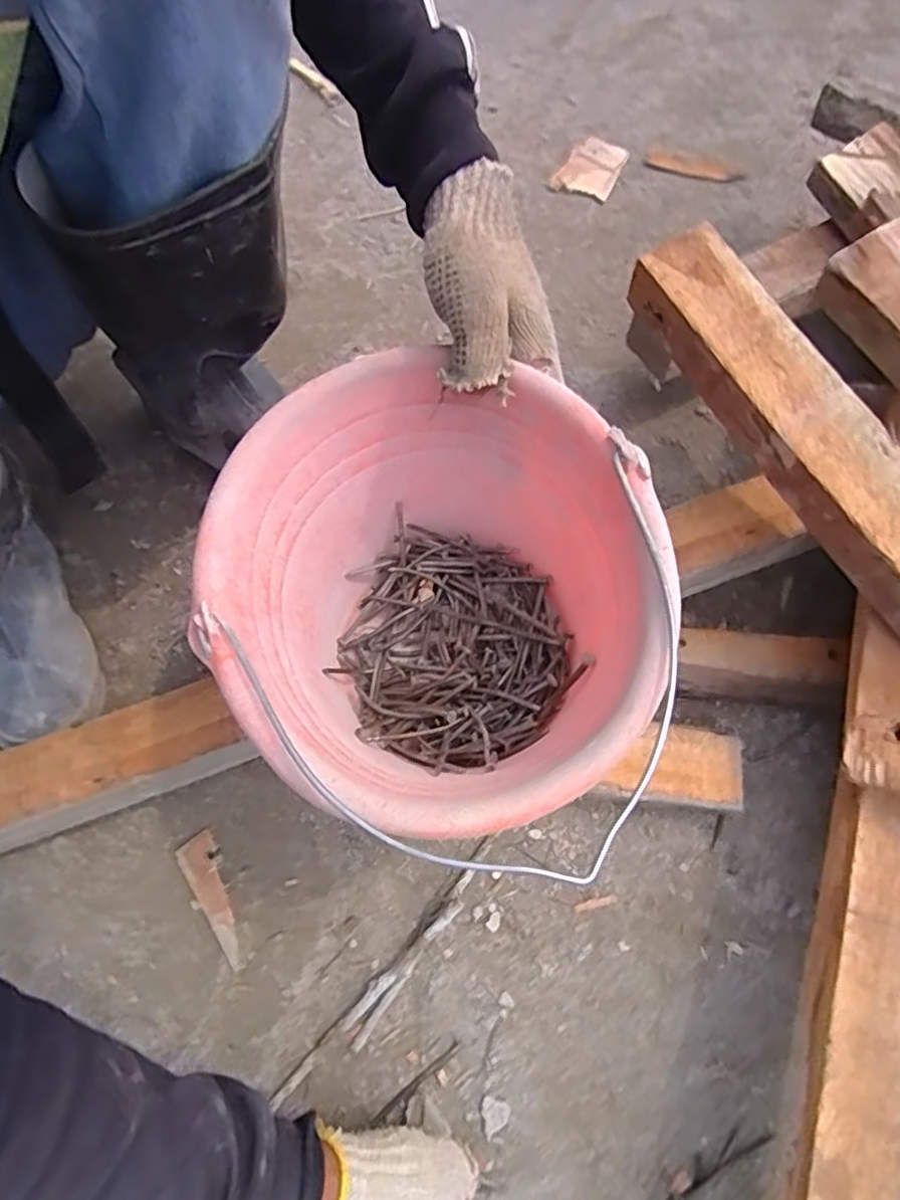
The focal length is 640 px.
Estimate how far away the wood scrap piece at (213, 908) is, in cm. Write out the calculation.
Edges: (185, 842), (241, 968)
Physical span ≈ 9.8 cm
Apparent span = √((241 − 185)² + (968 − 842)²) = 138 px
Depth = focal length × physical span ÷ apparent span = 640 × 9.8 ÷ 138 = 45.4 cm
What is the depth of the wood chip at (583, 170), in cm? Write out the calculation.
Edges: (601, 139), (573, 194)
Physical span ≈ 7.1 cm
Apparent span = √((601 − 573)² + (194 − 139)²) = 62 px
Depth = focal length × physical span ÷ apparent span = 640 × 7.1 ÷ 62 = 73.3 cm
